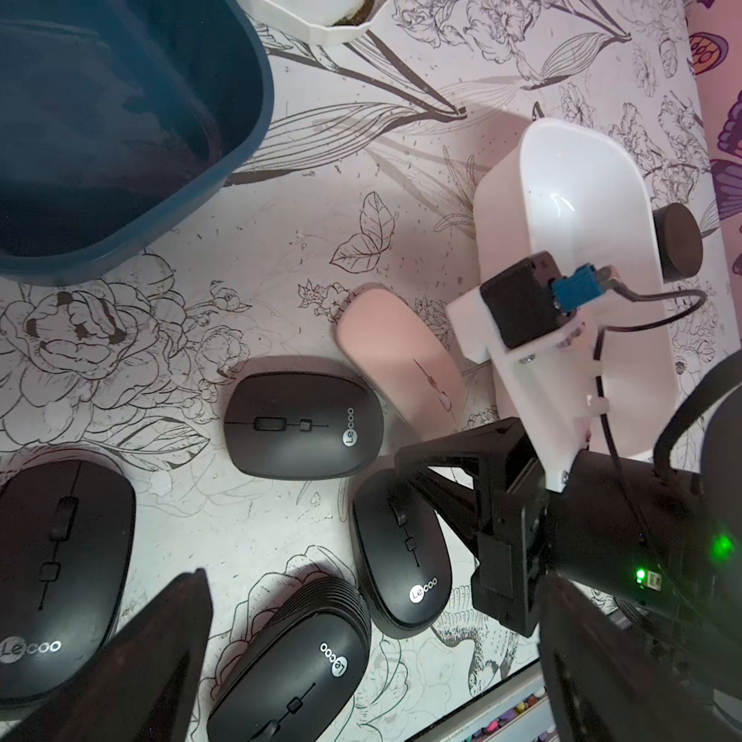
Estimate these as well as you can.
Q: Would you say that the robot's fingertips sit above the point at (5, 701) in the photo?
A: Yes.
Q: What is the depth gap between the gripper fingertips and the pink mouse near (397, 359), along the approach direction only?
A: 19.8 centimeters more.
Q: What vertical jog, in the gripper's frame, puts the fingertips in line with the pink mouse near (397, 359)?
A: The gripper should go 4.0 centimeters down.
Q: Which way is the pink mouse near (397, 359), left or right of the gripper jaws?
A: Right, judging by the image.
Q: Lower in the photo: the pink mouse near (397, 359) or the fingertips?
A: In the photo, the fingertips appear lower than the pink mouse near (397, 359).
